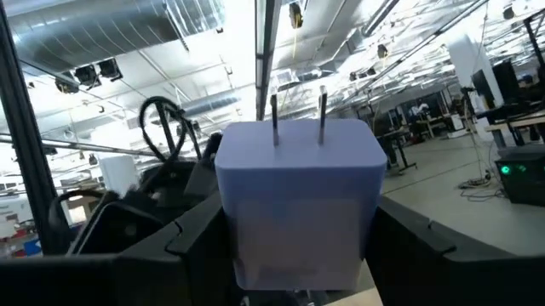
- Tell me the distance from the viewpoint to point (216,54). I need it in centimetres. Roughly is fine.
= 374
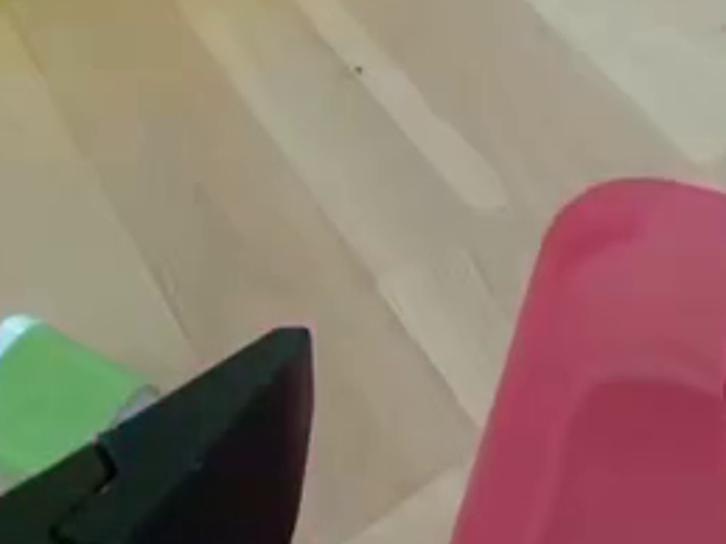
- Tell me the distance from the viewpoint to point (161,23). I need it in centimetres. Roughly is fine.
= 30
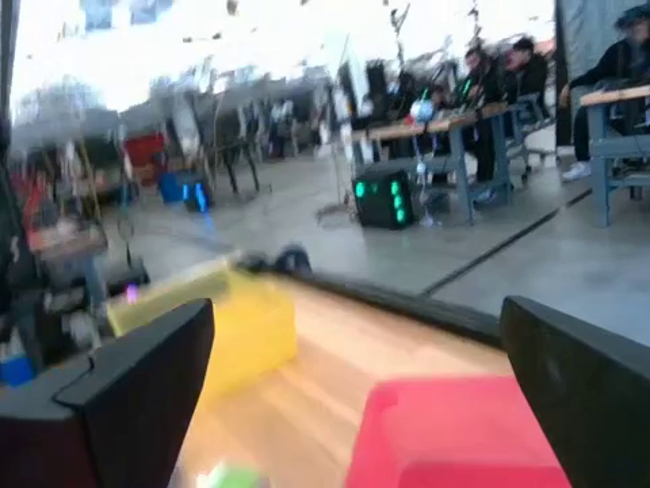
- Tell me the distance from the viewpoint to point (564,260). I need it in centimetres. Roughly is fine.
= 250
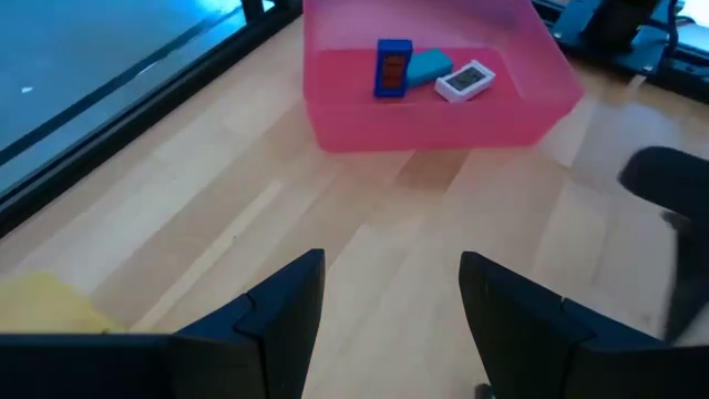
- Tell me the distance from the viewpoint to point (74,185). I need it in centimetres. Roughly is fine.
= 32
